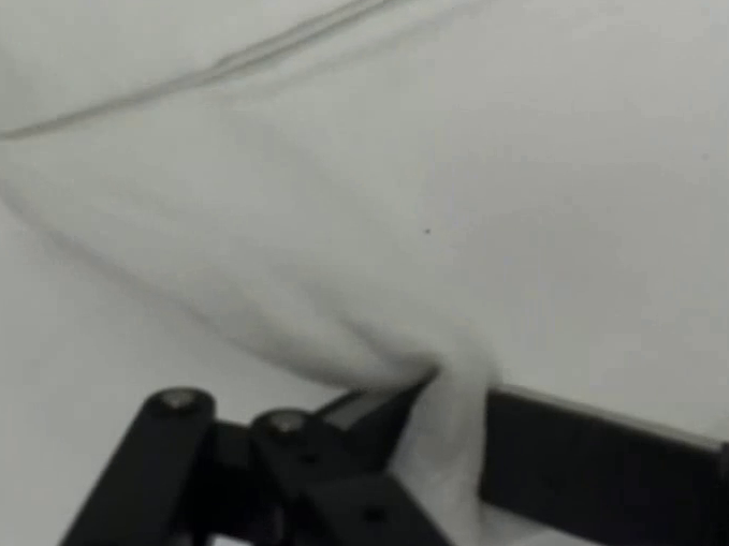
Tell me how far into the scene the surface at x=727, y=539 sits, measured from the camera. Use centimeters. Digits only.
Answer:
10.1
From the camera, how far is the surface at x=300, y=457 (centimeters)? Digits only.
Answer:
11.4
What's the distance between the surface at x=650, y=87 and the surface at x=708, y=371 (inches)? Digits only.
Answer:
3.4
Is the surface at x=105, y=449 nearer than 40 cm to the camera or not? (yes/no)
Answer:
yes
